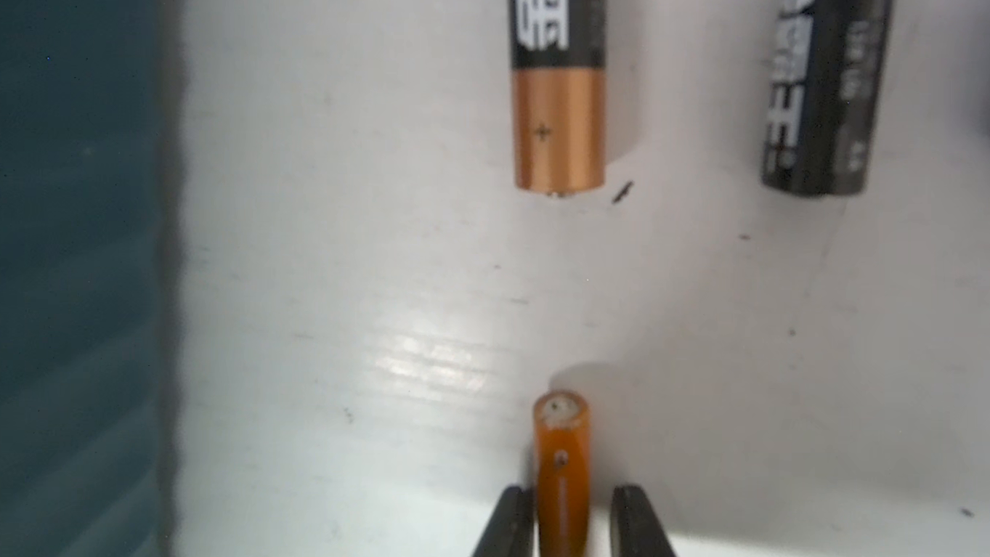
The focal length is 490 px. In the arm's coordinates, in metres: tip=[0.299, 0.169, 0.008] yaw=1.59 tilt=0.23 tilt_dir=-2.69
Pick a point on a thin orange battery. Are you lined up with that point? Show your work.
Thin orange battery: at (561, 412)
Going straight down, the gripper lands at: (562, 515)
Error right in the picture ≈ 0.000 m
Error up in the picture ≈ 0.022 m
Picture right, in the arm's axes = (cos(yaw), sin(yaw)) = (cos(1.59), sin(1.59)) = (-0.019, 1.000)
Picture up, in the arm's axes = (-sin(yaw), cos(yaw)) = (-1.000, -0.019)
Move = error right · picture right + error up · picture up = 0.000 · (-0.019, 1.000) + 0.022 · (-1.000, -0.019) = (-0.022, 0.000) m
Target = tip + move = (0.299, 0.169) + (-0.022, 0.000) = (0.277, 0.169) m
Distance to move = √((-0.022)² + 0.000²) = 0.022 m
Lined up (within 0.02 m)? 0.022 ≥ 0.02, so no
